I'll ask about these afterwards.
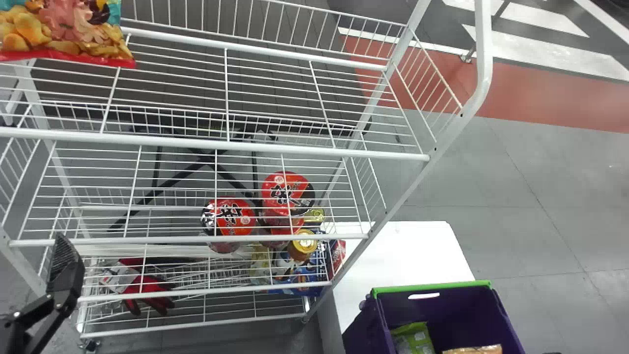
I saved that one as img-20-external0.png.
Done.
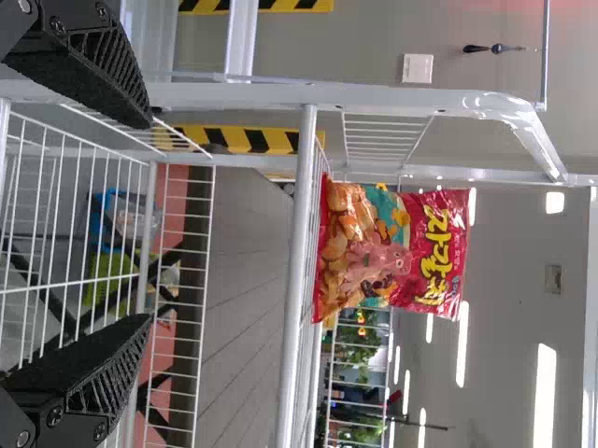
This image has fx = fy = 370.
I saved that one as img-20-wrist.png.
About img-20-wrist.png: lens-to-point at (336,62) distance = 158 cm
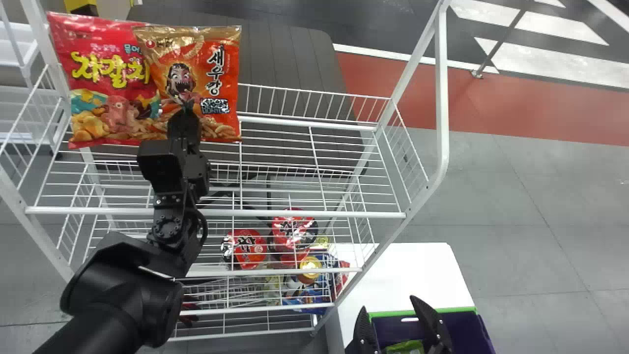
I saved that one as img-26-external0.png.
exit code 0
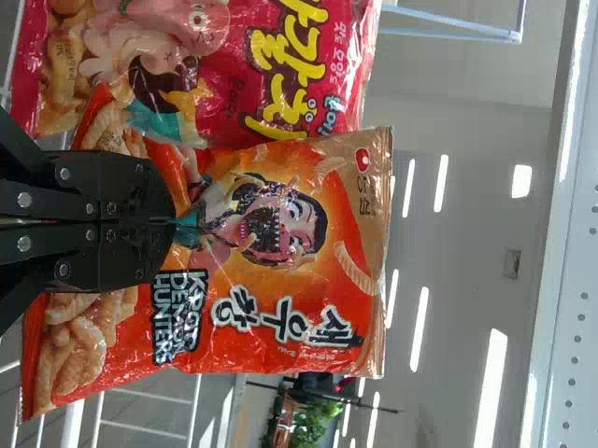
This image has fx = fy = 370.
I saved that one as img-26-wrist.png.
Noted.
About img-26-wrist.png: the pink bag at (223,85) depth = 22 cm
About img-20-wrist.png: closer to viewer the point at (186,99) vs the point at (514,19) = the point at (186,99)
